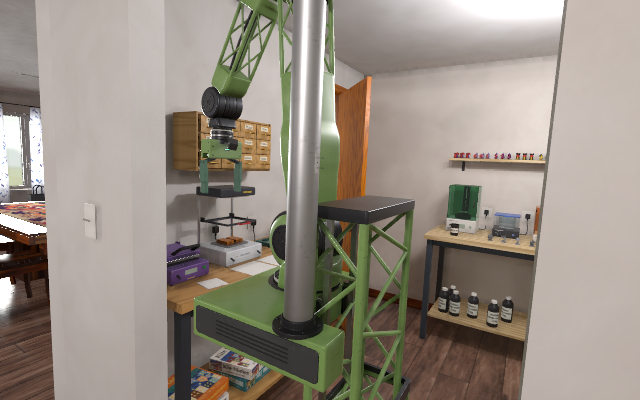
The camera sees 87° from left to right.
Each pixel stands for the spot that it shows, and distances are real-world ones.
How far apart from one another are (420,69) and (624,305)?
122.81 inches

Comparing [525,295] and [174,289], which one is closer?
[174,289]

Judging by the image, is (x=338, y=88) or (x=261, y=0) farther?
(x=338, y=88)

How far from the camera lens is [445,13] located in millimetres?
2015

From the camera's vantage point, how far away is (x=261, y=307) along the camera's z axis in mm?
658

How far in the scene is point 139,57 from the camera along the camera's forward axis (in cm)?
101.6

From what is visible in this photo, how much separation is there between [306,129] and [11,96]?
712.6 centimetres

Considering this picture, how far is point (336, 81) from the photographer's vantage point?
3.026 m

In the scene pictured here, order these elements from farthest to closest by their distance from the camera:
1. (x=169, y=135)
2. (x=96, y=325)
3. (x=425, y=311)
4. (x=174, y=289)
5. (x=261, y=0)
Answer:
(x=425, y=311) → (x=169, y=135) → (x=174, y=289) → (x=96, y=325) → (x=261, y=0)

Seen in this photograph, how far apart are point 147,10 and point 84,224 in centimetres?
75.6

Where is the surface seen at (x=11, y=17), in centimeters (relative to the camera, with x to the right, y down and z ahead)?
(-215.3, -127.4, 236.0)

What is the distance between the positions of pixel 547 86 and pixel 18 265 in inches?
179.53

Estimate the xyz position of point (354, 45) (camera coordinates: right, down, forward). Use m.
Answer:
(0.268, -1.201, 2.629)

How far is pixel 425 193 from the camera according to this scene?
3.255 m

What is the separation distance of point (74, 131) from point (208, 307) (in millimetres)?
951

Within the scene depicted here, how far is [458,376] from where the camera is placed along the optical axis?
231.2 cm

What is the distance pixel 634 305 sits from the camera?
17.39 inches

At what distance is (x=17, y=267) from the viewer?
2812 mm

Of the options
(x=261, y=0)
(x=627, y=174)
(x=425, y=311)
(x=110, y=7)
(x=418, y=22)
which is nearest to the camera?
(x=627, y=174)

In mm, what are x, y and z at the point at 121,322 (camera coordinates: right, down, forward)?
(-659, 407, 1123)

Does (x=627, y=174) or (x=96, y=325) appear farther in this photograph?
(x=96, y=325)

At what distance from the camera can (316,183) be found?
1.804 feet

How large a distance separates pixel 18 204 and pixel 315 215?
4903mm
